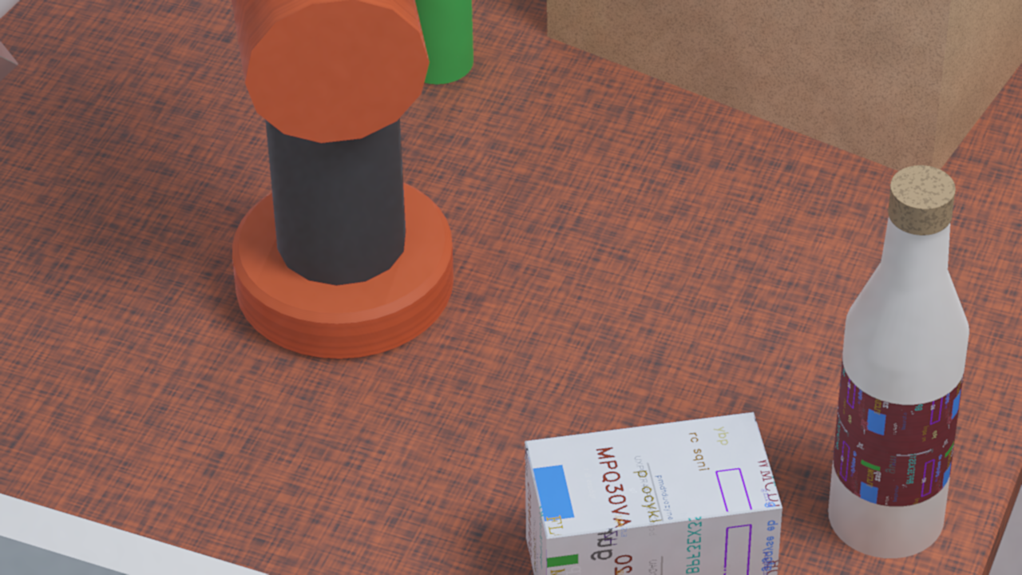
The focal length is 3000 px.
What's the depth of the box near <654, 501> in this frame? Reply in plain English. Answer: Roughly 1.47 metres from the viewpoint.
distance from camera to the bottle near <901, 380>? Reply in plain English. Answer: Around 1.45 metres.
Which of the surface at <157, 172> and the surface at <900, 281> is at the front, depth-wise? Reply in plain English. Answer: The surface at <900, 281> is nearer the lens.
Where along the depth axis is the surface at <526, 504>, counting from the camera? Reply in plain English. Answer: Approximately 1.53 metres.
